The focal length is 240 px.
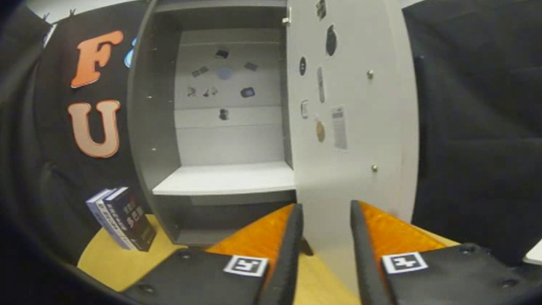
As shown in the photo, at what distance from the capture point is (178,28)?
0.664 meters

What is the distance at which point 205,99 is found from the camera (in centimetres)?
77.3

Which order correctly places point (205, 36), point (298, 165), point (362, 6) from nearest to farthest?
1. point (362, 6)
2. point (298, 165)
3. point (205, 36)

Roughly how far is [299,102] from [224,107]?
428mm

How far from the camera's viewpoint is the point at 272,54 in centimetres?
77.8

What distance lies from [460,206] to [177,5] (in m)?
1.412

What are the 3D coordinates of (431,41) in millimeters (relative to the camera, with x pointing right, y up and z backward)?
(745, 604, -828)

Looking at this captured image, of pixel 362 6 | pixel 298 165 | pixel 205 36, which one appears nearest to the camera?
pixel 362 6

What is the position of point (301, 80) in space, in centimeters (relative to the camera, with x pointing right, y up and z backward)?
(5.0, 14.3, -39.8)

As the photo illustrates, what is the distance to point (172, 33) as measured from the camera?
635mm

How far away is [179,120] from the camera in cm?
76.7

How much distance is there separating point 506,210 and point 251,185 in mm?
1058

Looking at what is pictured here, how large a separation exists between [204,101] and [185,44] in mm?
249

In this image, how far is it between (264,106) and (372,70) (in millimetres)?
639

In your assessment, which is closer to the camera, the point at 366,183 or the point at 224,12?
the point at 366,183

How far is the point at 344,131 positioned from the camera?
10.03 inches

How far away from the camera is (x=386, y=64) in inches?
6.27

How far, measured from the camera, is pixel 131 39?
80.4 cm

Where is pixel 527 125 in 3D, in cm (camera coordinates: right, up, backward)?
(98.1, 8.1, -51.0)

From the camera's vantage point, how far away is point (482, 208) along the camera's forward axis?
2.413ft

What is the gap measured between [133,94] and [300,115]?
37.1cm

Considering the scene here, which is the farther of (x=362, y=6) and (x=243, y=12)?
(x=243, y=12)

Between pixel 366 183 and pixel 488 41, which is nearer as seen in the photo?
pixel 366 183
